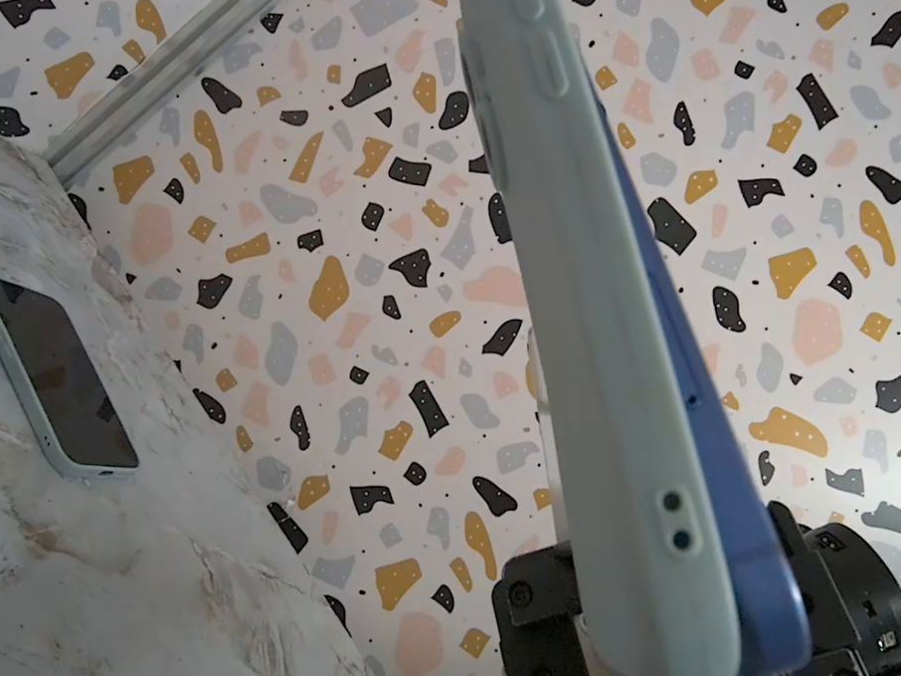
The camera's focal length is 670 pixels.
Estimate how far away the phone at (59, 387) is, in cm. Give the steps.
True size ≈ 15.0 cm
Endpoints: (8, 281), (102, 476)
Size in the image = sqrt((102 - 8)^2 + (476 - 281)^2) = 216 px
Distance from the camera = focal length * true size / size in the image = 670 * 15.0 / 216 = 46.5 cm
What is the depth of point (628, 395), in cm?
8.9
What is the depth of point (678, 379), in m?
0.089
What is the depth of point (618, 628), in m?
0.092
